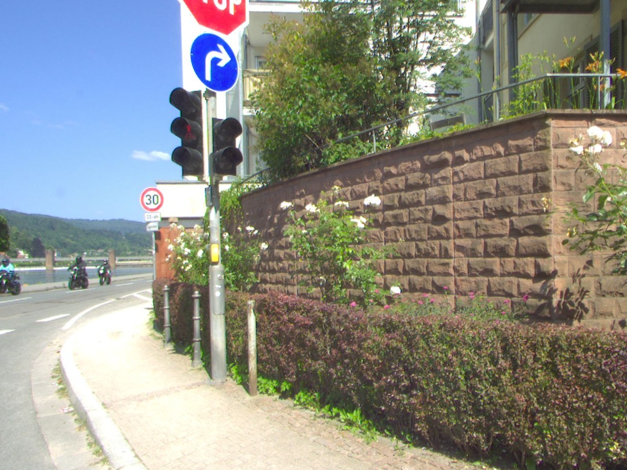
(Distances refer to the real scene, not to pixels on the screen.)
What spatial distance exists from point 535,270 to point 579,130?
48.6 inches

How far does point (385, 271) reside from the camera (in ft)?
18.2

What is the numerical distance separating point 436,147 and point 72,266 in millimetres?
25597

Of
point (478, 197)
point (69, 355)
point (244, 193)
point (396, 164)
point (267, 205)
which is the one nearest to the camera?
point (478, 197)

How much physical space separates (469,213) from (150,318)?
8371 mm

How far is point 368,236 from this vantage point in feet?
17.2

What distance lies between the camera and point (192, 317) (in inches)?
261

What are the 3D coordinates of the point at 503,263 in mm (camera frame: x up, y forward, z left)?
(-252, 4326, -1776)

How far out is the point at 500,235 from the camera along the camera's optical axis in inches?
172

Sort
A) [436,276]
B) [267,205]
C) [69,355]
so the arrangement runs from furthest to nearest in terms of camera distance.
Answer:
[267,205], [69,355], [436,276]

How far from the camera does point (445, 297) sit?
15.9 feet

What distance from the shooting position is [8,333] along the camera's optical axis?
33.2 feet

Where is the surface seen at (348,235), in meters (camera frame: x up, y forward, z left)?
(-0.01, 4.98, -0.37)

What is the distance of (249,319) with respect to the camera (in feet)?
16.8

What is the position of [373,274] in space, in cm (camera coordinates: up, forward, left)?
(-37, 459, -58)

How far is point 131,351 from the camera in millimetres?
7053

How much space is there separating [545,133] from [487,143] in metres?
0.58

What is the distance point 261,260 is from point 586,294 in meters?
5.30

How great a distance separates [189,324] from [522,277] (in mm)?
4483

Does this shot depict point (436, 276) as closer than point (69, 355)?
Yes

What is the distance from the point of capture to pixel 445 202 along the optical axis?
485 cm

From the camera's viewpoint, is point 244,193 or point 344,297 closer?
point 344,297

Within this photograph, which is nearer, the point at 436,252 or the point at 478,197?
the point at 478,197
